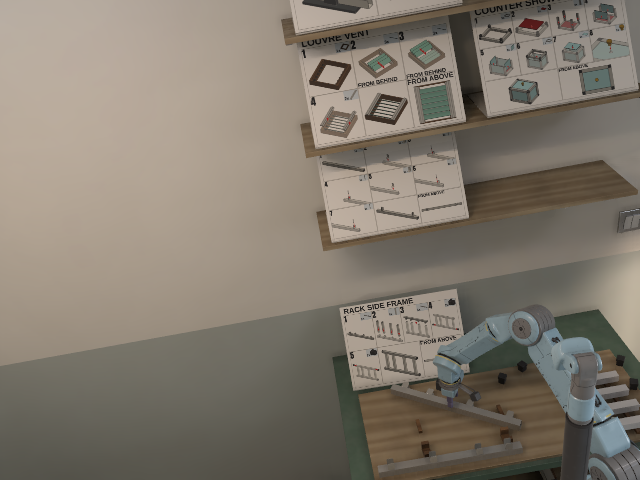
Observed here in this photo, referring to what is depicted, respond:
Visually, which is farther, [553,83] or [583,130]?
[583,130]

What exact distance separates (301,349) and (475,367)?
644 millimetres

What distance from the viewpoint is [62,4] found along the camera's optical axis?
5.366ft

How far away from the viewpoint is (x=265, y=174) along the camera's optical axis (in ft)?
6.385

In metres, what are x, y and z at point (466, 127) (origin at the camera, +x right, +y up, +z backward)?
(0.401, 0.308, -1.681)

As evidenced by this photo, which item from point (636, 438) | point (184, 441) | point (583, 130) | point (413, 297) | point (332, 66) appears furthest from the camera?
point (184, 441)

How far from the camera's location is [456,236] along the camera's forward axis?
2134 mm

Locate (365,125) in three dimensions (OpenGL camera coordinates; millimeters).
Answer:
(125, 314, -1683)

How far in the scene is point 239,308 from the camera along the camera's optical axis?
2.211 metres

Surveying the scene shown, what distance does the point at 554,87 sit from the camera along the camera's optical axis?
1.681 metres

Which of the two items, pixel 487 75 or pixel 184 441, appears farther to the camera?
pixel 184 441

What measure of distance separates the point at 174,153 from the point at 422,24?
32.30 inches

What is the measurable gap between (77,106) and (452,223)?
1.152 meters

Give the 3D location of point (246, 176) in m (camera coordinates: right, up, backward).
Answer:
(-0.233, 0.201, -1.944)

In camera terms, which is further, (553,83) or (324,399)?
(324,399)

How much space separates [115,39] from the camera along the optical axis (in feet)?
5.557

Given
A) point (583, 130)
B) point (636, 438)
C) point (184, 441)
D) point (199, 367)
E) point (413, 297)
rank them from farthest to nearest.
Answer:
point (184, 441) → point (199, 367) → point (413, 297) → point (583, 130) → point (636, 438)

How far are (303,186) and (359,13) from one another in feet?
2.035

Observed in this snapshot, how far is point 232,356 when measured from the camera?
2325 mm

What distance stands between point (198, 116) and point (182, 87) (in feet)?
0.316

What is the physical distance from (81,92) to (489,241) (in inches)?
55.36

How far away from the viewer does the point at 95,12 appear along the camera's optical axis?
5.424 ft

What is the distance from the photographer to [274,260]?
6.947 feet
